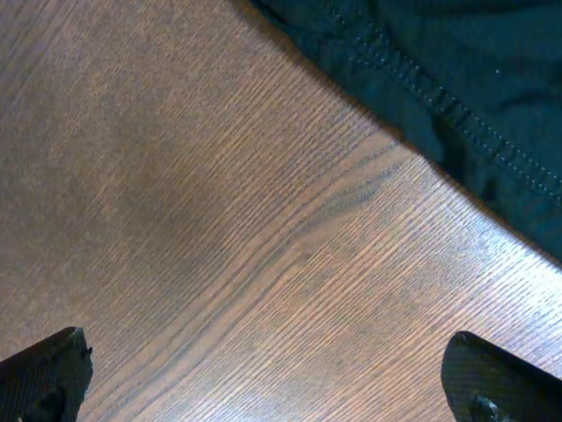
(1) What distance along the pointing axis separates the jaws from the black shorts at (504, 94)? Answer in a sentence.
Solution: The forward offset of the black shorts at (504, 94) from the gripper's fingertips along the gripper's axis is 10.8 centimeters.
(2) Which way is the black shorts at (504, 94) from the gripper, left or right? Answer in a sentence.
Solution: In this image, the black shorts at (504, 94) sits on the gripper's right.
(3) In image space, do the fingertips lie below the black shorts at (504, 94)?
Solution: Yes.
